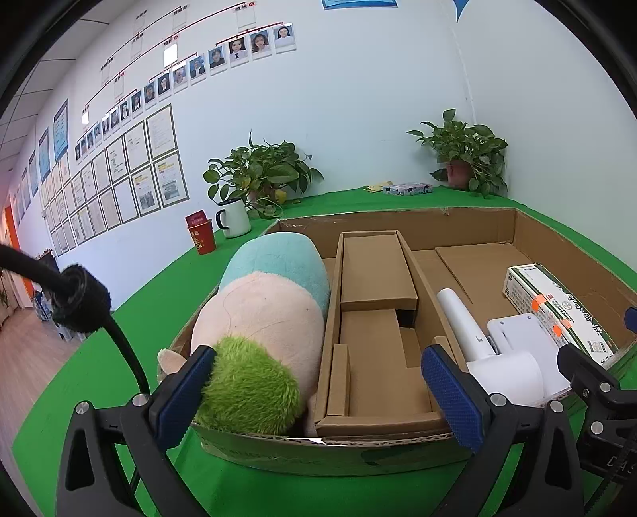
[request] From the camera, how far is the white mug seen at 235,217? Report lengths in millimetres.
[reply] 696
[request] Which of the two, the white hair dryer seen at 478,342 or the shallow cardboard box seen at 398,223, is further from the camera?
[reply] shallow cardboard box
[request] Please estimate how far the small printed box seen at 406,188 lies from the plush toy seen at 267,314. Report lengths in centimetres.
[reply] 93.8
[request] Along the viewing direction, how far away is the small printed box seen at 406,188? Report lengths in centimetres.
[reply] 89.6
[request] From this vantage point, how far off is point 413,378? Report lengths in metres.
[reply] 0.136
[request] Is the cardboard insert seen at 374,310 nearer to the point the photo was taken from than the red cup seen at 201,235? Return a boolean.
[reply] True
